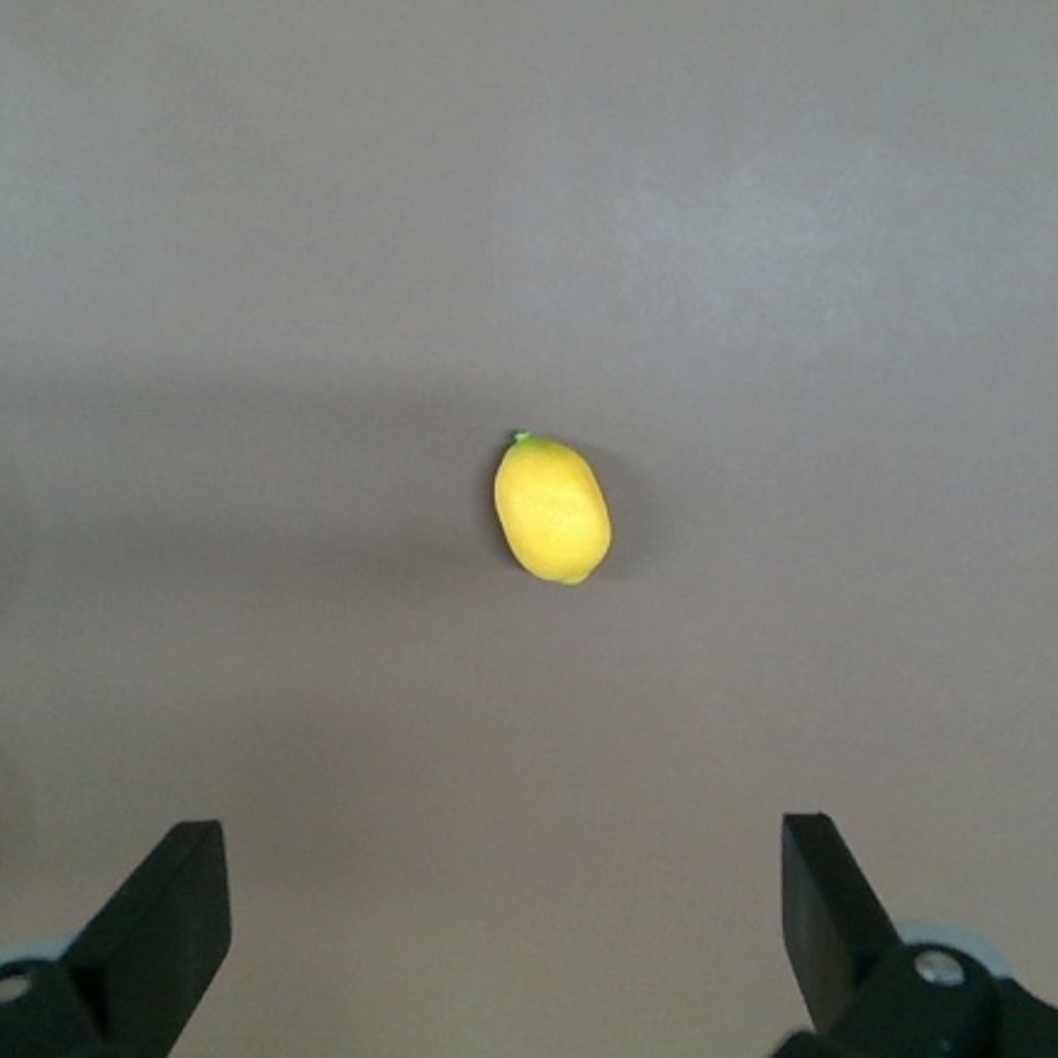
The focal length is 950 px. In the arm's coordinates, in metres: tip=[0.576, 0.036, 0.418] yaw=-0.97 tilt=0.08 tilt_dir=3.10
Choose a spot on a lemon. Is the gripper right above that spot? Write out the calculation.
Lemon: at (549, 500)
Going straight down, the gripper lands at: (572, 479)
Error right in the image ≈ -0.012 m
Error up in the image ≈ -0.011 m
Image right, in the arm's axes = (cos(yaw), sin(yaw)) = (cos(-0.97), sin(-0.97)) = (0.565, -0.825)
Image up, in the arm's axes = (-sin(yaw), cos(yaw)) = (0.825, 0.565)
Move = error right × image right + error up × image up = -0.012 × (0.565, -0.825) + (-0.011) × (0.825, 0.565) = (-0.016, 0.004) m
Target = tip + move = (0.576, 0.036) + (-0.016, 0.004) = (0.560, 0.040) m
Length of the move = √((-0.016)² + 0.004²) = 0.016 m
Lined up (within 0.02 m)? 0.016 < 0.02, so yes
